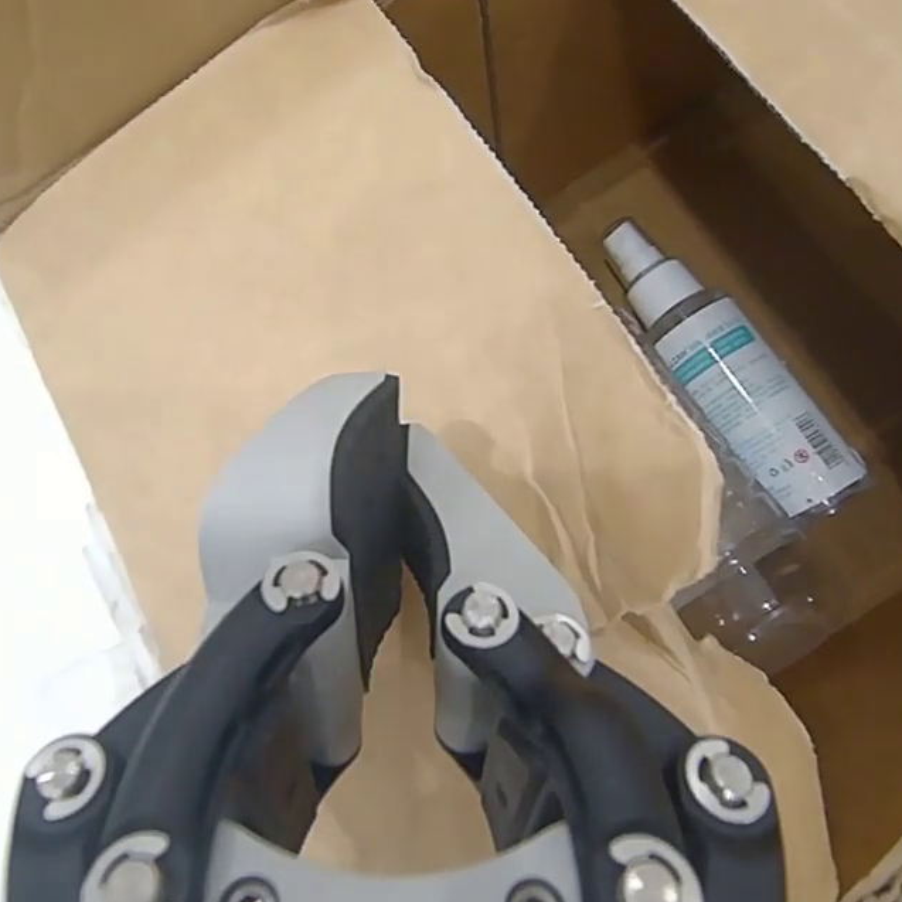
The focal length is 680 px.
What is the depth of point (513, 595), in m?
0.09
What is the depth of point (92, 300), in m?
0.17
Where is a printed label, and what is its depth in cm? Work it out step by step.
Pixel: (714, 353)
Opposite edges: (686, 320), (832, 499)
Size in the image = √((832 - 686)² + (499 - 320)²) = 231 px
Physical size ≈ 8.4 cm
Distance from the camera = focal length · physical size / size in the image = 680 · 8.4 / 231 = 24.7 cm
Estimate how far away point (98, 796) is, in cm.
7.3
